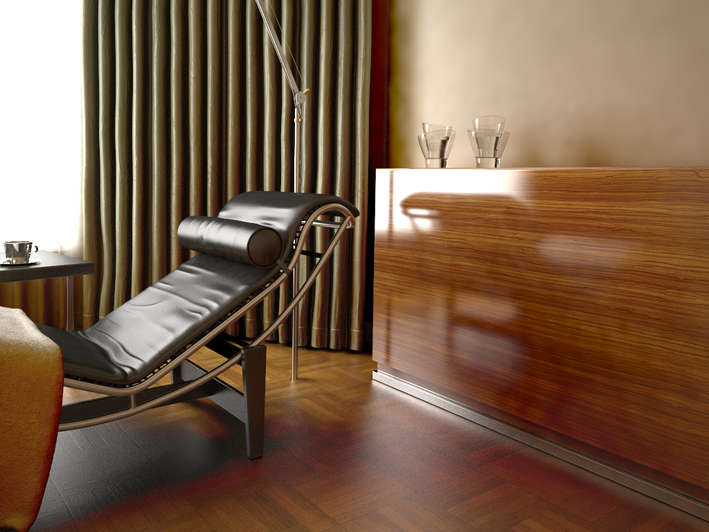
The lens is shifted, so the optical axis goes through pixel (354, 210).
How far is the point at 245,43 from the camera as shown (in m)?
3.14

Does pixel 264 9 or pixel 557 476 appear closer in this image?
pixel 557 476

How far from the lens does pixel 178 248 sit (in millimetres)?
3101

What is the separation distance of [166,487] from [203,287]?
1.98ft

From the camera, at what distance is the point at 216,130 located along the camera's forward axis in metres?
3.09

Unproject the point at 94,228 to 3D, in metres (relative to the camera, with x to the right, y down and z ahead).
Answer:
(-1.36, 0.09, 3.21)

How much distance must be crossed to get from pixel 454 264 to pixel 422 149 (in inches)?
20.8

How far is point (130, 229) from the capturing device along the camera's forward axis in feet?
10.4

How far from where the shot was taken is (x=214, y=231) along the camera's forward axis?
203 centimetres

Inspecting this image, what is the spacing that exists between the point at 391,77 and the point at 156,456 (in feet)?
6.80

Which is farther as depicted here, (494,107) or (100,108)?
(100,108)

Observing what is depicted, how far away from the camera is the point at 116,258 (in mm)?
3141

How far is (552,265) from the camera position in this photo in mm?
1881

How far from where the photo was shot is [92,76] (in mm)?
3148

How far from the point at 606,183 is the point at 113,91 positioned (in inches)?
97.7

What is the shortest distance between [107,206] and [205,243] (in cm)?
133

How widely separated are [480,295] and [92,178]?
7.02ft

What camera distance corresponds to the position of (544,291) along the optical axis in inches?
75.1

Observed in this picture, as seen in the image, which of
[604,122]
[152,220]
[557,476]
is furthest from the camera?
[152,220]

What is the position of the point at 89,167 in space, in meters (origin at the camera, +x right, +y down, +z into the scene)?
(-1.37, -0.22, 3.16)

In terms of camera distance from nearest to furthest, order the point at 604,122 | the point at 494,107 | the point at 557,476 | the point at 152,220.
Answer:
1. the point at 557,476
2. the point at 604,122
3. the point at 494,107
4. the point at 152,220

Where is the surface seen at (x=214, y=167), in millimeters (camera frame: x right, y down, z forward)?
(-710, -221, 3098)

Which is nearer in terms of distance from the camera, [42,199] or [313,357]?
[313,357]
